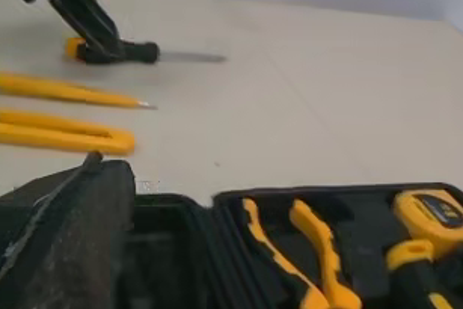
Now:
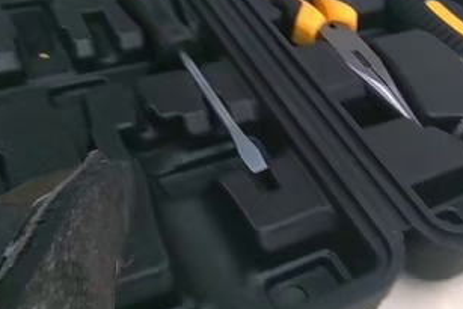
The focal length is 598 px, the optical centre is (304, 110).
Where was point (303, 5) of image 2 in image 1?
[310, 288]
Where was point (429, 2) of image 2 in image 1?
[432, 296]
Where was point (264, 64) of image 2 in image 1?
out of view
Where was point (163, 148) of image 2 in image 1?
out of view
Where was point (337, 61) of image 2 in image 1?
out of view
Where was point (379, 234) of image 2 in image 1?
out of view
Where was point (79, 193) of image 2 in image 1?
on the gripper
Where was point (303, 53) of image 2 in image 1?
out of view
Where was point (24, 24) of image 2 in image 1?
hidden
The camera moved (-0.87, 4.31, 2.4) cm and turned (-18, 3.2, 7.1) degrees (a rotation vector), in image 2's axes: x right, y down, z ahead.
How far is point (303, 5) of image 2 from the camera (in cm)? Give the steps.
Match in image 1: (310, 288)
Lens distortion: small
Without the rotation = (310, 288) rotated by (18, -3.2, -7.1) degrees = (286, 96)
Shift in y = 96 − 5 = 91 px
Pixels from centre = 96 − 110 = -14 px
Depth = (focal length × move down − pixels from centre × move ahead) ÷ shift = (598 × 4.31 − (-14) × 2.4) ÷ 91 = (2577.38 − (-33.6)) ÷ 91 = 2610.98 ÷ 91 = 28.7 cm
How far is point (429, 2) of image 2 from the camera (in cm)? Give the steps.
Match in image 1: (432, 296)
Lens distortion: small
Without the rotation = (432, 296) rotated by (18, -3.2, -7.1) degrees = (402, 88)
Shift in y = 88 − 2 = 86 px
Pixels from centre = 88 − 110 = -22 px
Depth = (focal length × move down − pixels from centre × move ahead) ÷ shift = (598 × 4.31 − (-22) × 2.4) ÷ 86 = (2577.38 − (-52.8)) ÷ 86 = 2630.18 ÷ 86 = 30.6 cm
